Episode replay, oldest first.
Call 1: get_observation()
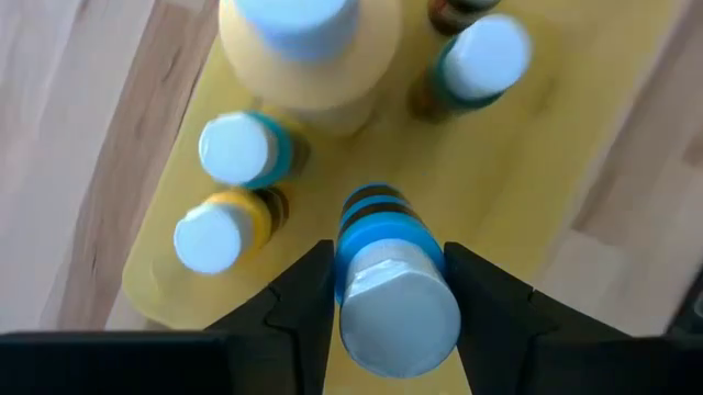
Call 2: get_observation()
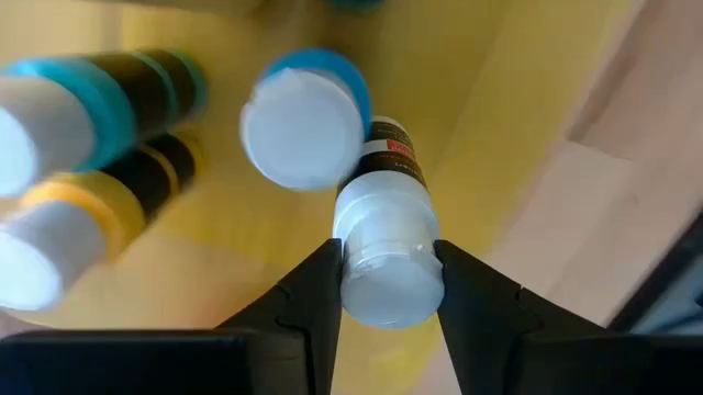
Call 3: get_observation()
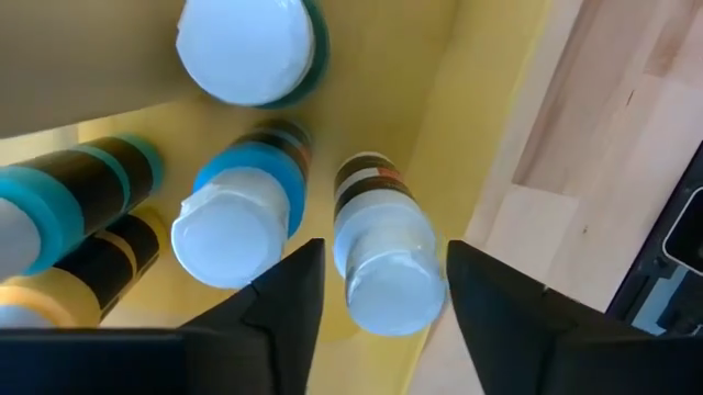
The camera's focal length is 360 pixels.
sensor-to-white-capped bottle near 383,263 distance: 3.4 inches
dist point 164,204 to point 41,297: 3.0 inches
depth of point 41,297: 4.6 inches
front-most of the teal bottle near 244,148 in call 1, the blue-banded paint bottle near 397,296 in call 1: the blue-banded paint bottle
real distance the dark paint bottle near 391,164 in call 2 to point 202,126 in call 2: 4.4 inches
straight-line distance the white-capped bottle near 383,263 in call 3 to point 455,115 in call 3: 4.6 inches
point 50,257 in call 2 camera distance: 3.8 inches
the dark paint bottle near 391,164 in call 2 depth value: 4.9 inches
